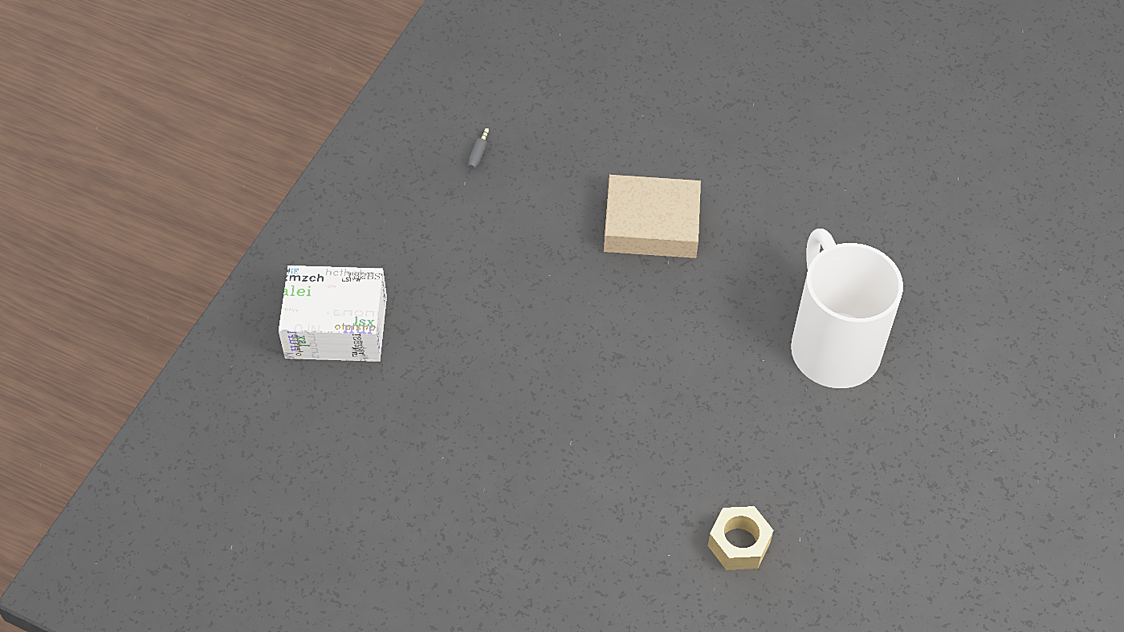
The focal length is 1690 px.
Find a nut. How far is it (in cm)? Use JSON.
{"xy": [745, 522], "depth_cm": 119.4}
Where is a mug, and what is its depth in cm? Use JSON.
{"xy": [849, 294], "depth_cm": 127.8}
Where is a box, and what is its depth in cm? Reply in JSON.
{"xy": [333, 313], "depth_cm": 125.3}
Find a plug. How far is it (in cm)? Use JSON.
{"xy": [478, 151], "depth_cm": 137.7}
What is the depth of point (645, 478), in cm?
122.5
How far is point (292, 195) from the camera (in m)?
1.362
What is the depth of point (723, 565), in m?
1.185
